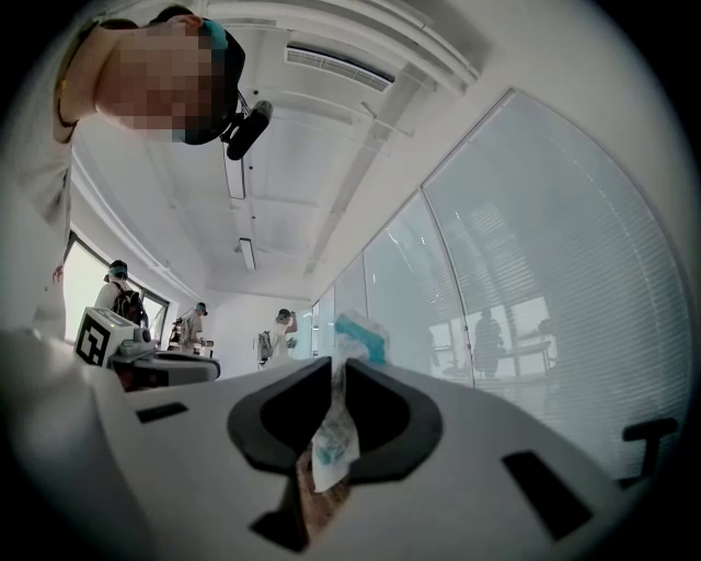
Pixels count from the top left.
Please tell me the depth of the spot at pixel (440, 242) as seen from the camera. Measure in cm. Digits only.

107.3

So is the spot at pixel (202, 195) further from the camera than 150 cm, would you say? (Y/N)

Y.

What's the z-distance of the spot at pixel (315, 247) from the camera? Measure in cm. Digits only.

410.1

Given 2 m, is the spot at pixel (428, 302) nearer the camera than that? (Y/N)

Y.

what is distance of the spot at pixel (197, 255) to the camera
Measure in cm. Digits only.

333.8

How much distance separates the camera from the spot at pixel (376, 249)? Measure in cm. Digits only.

193.2

